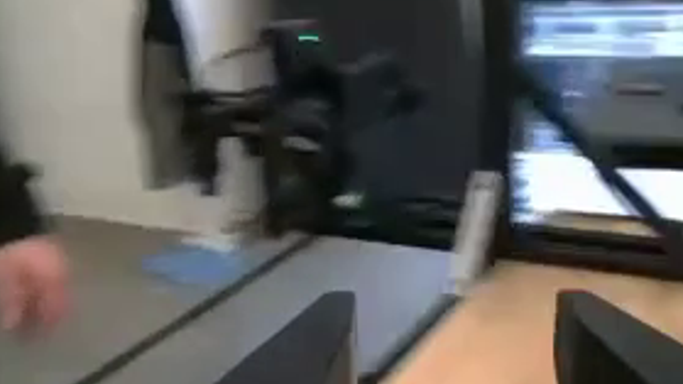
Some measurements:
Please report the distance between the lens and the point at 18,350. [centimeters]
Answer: 277.5
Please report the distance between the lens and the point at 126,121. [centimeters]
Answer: 355.5
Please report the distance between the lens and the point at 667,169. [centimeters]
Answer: 119.1
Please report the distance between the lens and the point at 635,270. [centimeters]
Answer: 87.9
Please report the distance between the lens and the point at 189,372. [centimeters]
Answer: 252.5
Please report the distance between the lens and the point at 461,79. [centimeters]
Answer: 345.5
